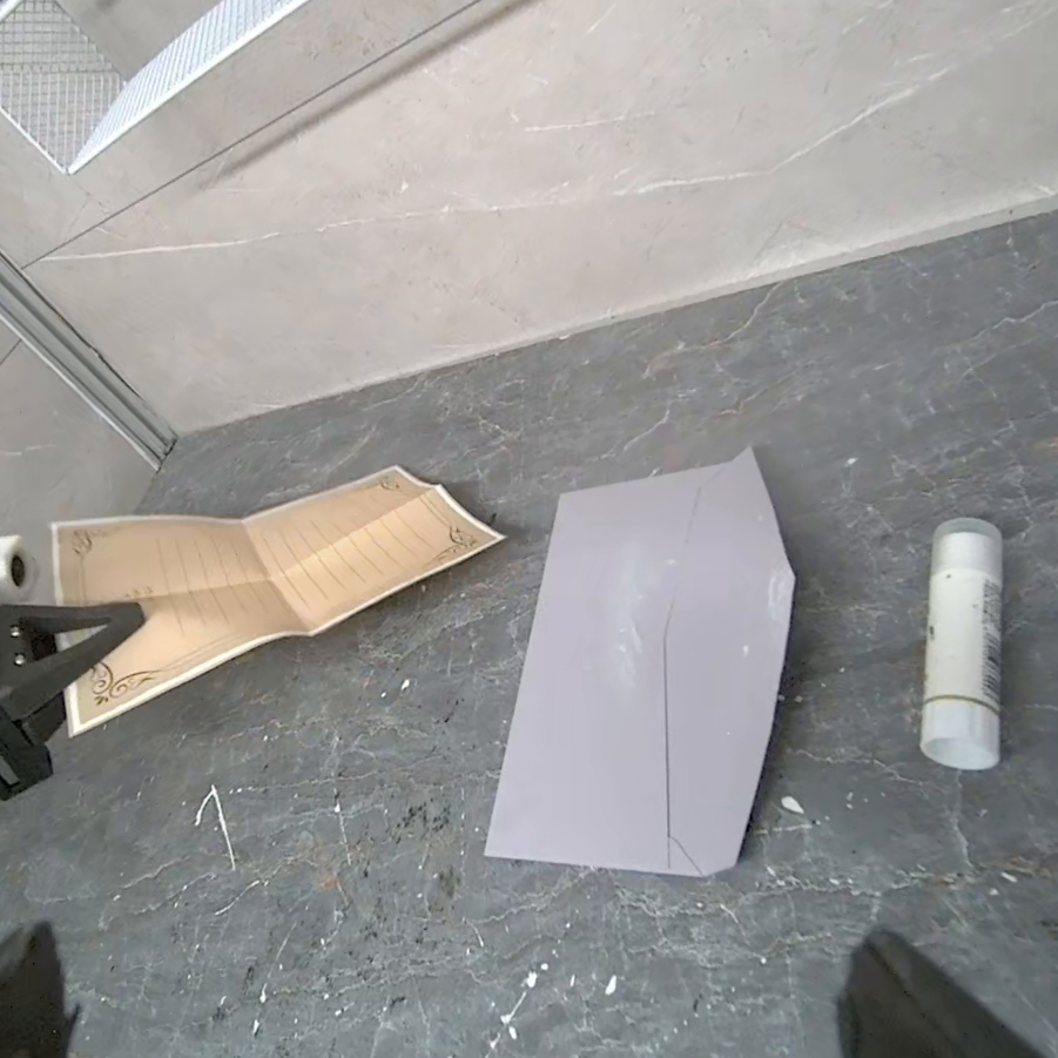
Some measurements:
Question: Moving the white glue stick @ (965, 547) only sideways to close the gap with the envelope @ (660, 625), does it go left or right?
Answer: left

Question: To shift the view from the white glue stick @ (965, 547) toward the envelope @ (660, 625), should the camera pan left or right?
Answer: left

